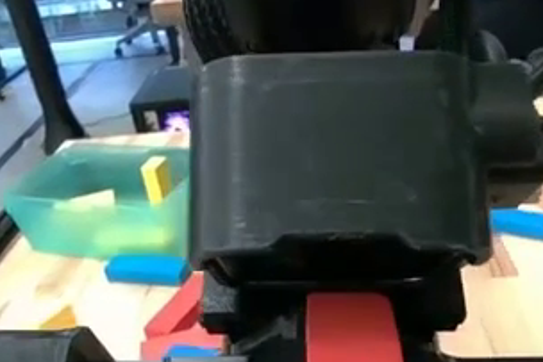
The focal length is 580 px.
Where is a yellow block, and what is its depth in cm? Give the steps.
Location: (156, 168)
Edges: (151, 157), (162, 200)
Size in the image = √((162 − 151)² + (200 − 157)²) = 44 px
Actual size ≈ 4.2 cm
Depth = focal length × actual size / size in the image = 580 × 4.2 / 44 = 55.4 cm
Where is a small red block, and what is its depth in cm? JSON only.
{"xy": [175, 318], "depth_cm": 44.6}
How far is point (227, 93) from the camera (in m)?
0.09
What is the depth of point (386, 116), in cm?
9.1
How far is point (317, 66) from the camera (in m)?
0.09
